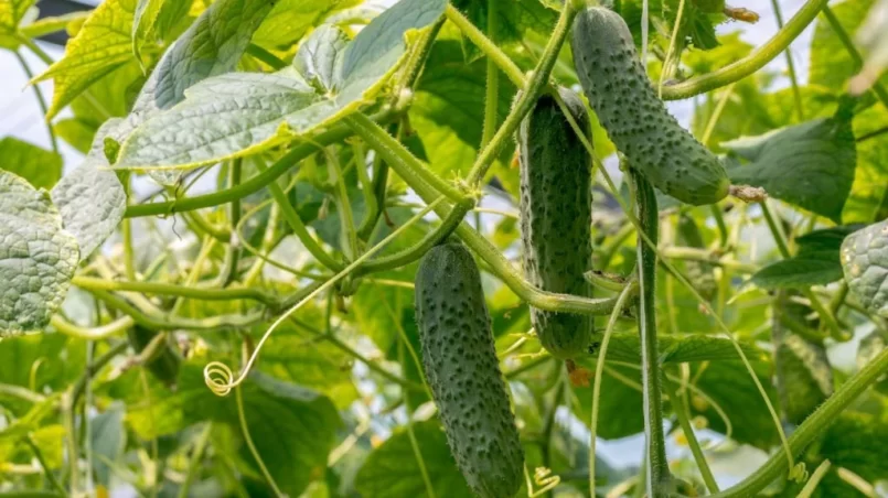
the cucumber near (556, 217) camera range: 66.3 cm.
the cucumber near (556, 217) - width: 2.9 cm.
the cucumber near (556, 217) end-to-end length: 10.6 cm.
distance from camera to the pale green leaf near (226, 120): 59.8 cm.
